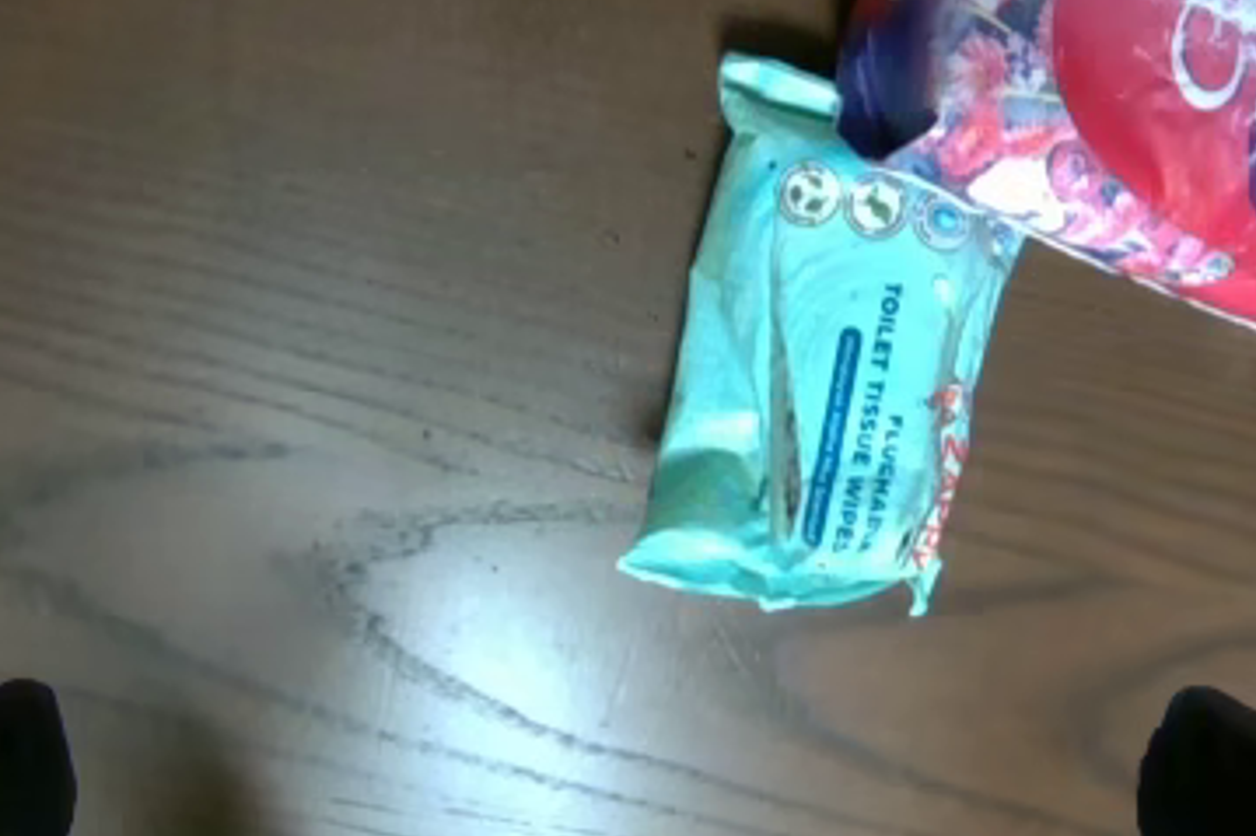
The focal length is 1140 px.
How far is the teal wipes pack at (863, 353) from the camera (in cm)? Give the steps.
Real size ≈ 6.5 cm
Edge pixels: (686, 318), (974, 375)
Apparent size = sqrt((974 - 686)^2 + (375 - 318)^2) = 294 px
Distance = focal length * real size / apparent size = 1140 * 6.5 / 294 = 25.2 cm
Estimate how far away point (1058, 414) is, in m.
0.292
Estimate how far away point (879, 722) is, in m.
0.312
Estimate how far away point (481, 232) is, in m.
0.272
